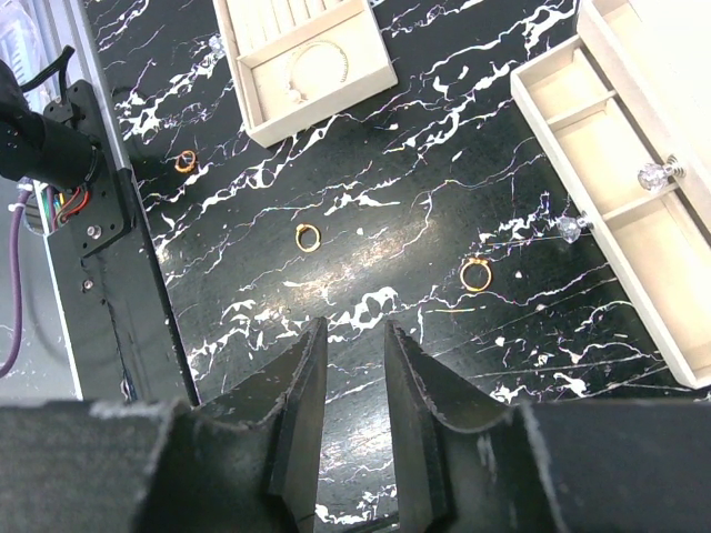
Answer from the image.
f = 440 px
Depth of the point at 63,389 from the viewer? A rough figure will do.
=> Approximately 0.44 m.
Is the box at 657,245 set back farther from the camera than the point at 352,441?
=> No.
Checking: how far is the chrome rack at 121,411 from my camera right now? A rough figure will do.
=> Not visible.
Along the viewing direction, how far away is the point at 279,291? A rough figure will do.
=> Approximately 0.37 m.
